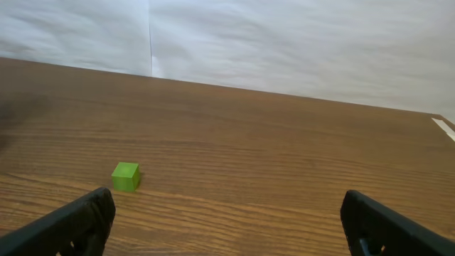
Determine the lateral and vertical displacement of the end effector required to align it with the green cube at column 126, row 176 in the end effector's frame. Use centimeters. It's 13.2 cm to the left and 12.0 cm down.
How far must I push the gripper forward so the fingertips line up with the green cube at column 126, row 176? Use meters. I'd say 0.159 m.
